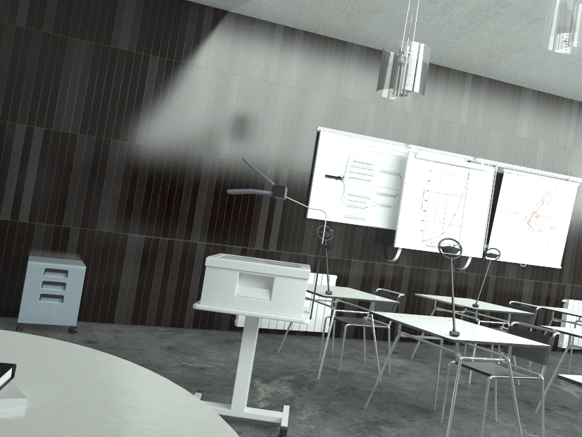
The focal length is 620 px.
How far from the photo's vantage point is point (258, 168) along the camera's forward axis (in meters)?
6.51

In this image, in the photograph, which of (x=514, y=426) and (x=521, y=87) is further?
(x=521, y=87)

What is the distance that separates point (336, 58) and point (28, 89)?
3.19 metres

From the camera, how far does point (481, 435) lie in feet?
12.5

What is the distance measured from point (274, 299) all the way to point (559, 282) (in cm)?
599

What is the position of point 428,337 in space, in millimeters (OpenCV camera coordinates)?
(916, 791, 4196)

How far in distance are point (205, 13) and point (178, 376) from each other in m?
3.70

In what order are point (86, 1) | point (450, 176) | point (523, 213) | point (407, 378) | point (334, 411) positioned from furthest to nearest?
point (523, 213) → point (450, 176) → point (86, 1) → point (407, 378) → point (334, 411)

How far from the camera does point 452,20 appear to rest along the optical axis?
21.3 feet

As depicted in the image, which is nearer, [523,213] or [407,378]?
[407,378]

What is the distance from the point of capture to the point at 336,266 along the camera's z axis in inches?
271

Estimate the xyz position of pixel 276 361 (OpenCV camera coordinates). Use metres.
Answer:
(-0.13, 1.22, 5.31)

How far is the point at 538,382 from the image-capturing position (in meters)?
5.96

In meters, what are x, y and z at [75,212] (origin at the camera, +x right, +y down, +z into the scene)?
(-2.03, -0.06, 5.83)

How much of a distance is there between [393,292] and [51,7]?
4094 mm

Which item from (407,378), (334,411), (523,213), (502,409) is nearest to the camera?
(334,411)

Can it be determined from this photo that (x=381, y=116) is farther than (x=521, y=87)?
No

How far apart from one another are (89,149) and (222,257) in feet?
9.95

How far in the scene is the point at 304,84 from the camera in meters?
6.69

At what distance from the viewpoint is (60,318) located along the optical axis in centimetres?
529

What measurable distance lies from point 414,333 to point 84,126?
14.1 ft

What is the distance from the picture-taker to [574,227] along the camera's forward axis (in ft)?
26.8

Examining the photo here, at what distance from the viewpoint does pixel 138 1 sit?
19.8 ft
